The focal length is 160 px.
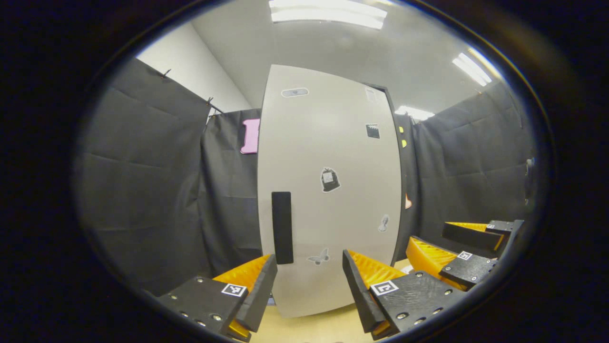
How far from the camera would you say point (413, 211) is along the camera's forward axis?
2.603ft

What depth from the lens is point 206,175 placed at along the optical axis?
0.927 metres

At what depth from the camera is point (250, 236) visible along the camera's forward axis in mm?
885

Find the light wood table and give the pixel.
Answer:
[309, 328]

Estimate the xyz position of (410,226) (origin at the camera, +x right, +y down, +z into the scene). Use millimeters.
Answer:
(693, 388, 769)

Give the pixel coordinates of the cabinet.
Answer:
(397, 190)

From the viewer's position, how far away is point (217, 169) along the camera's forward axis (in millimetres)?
952

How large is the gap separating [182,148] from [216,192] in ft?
1.497

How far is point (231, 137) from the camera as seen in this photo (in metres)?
1.008

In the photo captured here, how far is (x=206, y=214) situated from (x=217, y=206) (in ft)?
0.399

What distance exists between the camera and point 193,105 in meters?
0.913

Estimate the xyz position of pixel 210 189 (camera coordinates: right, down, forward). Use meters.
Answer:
(-0.665, 0.119, 0.917)

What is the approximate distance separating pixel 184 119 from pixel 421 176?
71.37 inches

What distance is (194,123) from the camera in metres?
0.953

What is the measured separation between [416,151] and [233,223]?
1430 millimetres

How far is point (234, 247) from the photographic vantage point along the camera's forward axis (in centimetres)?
85.5
